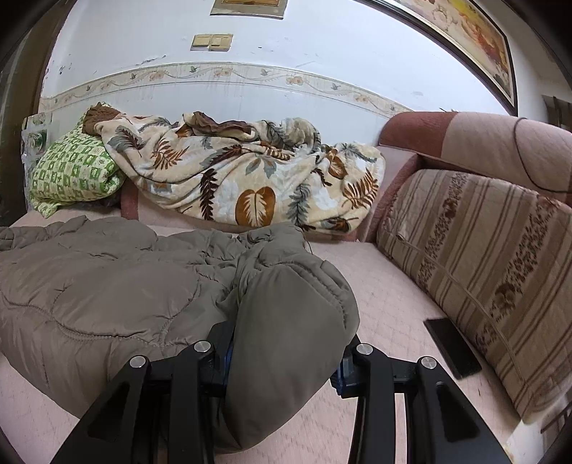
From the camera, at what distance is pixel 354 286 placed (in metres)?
0.454

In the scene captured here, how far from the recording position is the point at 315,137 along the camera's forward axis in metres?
0.745

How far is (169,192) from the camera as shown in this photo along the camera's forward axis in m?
0.543

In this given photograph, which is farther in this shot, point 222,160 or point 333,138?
point 333,138

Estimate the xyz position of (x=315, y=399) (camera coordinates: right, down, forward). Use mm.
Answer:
(36, 195, 204)

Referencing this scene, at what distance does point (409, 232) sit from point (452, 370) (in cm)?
40.7

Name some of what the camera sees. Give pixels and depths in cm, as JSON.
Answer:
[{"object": "leaf-print blanket", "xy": [249, 181], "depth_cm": 60.2}]

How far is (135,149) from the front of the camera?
0.510 metres

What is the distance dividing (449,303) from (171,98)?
1153 mm

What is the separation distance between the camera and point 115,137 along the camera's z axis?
47.5cm

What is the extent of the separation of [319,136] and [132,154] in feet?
2.098

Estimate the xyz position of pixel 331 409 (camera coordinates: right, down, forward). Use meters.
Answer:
(0.054, 0.204, 0.191)

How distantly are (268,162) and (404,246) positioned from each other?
18.59 inches

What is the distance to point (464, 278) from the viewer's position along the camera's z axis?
13.89 inches

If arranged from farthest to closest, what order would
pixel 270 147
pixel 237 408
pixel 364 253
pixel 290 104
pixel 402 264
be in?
pixel 290 104 → pixel 270 147 → pixel 364 253 → pixel 402 264 → pixel 237 408

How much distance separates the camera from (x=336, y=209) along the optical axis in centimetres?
62.3

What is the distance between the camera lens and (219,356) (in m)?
0.073

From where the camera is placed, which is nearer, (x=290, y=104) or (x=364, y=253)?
(x=364, y=253)
